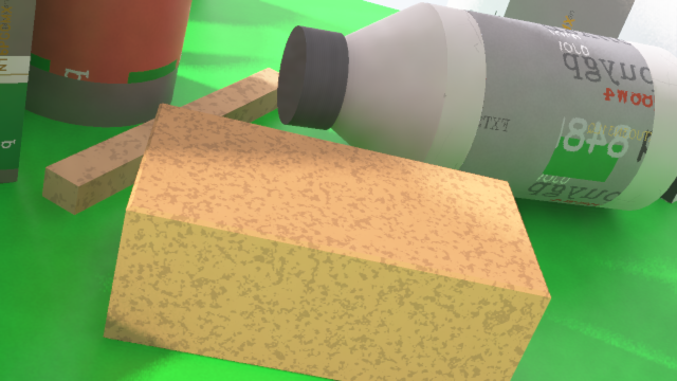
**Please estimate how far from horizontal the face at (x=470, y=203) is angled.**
0°

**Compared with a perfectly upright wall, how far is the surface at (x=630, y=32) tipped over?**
0°

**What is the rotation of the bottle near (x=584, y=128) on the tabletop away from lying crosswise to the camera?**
13°

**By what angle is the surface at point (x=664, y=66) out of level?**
17°

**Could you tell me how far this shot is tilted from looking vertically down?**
60°

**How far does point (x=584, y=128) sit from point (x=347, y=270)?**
12 centimetres

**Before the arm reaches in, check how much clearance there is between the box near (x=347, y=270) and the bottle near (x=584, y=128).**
3 centimetres

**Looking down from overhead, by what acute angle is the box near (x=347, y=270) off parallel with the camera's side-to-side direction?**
2°

